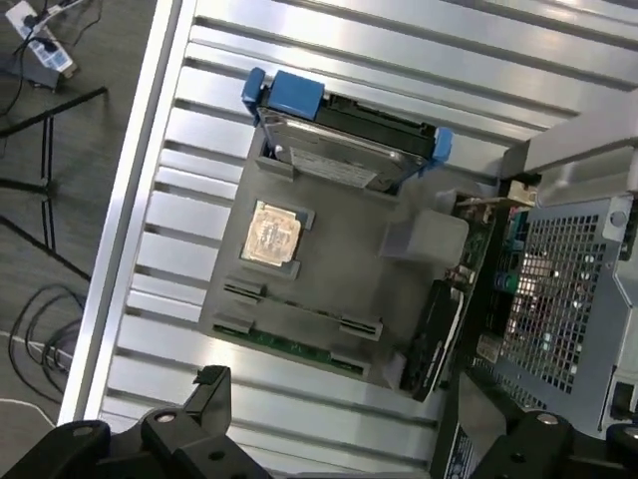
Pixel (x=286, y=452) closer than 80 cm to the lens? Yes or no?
yes
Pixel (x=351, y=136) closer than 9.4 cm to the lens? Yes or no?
no
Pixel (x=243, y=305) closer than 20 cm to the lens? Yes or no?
no
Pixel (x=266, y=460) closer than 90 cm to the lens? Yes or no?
yes
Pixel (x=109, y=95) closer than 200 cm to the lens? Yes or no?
yes
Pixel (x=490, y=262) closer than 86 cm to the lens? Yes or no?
yes
